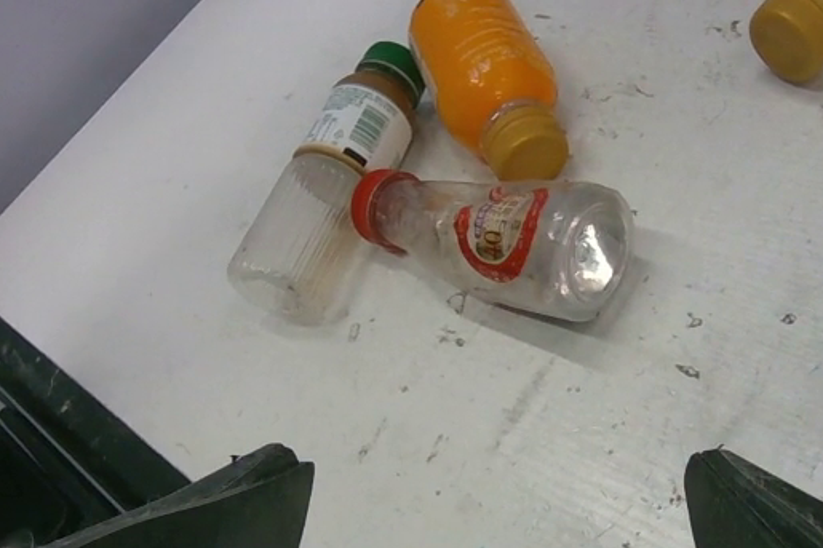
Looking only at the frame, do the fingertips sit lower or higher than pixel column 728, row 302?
Lower.
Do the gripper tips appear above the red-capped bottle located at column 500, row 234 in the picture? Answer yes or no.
No.
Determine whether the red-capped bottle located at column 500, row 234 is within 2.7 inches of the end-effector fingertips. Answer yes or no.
No.
